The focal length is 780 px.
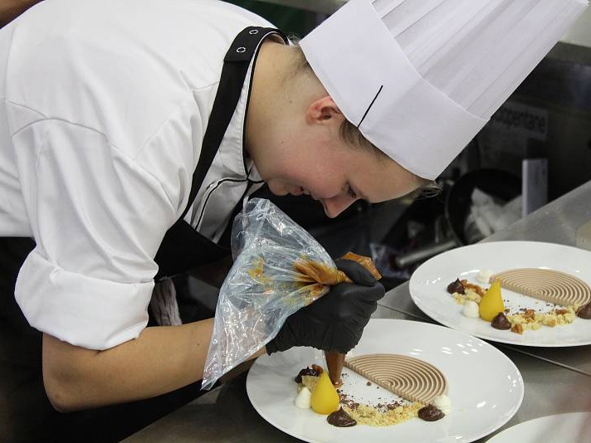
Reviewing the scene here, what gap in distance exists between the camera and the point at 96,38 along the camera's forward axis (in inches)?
44.3

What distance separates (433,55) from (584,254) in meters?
0.67

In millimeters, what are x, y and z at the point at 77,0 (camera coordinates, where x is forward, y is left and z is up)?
(1209, 335, 340)

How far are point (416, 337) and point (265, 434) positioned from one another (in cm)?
34

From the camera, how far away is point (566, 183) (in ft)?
9.00

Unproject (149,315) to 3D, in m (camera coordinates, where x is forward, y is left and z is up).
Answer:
(1.59, 0.29, -0.19)

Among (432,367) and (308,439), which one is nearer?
(308,439)

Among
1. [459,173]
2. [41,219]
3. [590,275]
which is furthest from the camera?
[459,173]

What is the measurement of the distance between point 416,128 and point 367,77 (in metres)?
0.11

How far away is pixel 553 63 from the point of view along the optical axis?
2800mm

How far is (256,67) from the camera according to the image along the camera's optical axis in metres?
1.21

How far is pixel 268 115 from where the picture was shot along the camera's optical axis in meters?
1.20

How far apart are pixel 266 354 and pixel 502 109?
1.90 meters

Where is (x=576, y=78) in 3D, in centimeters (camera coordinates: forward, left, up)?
(275, -99, 51)

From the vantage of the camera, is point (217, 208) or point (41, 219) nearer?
point (41, 219)

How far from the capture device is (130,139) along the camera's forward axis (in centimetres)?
105

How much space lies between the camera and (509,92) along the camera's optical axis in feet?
4.05

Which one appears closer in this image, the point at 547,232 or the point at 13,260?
the point at 13,260

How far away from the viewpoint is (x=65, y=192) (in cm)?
104

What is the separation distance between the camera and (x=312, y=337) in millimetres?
1176

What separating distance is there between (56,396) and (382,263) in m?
1.99

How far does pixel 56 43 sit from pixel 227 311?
46 cm

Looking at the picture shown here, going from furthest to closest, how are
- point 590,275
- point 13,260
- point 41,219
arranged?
1. point 590,275
2. point 13,260
3. point 41,219
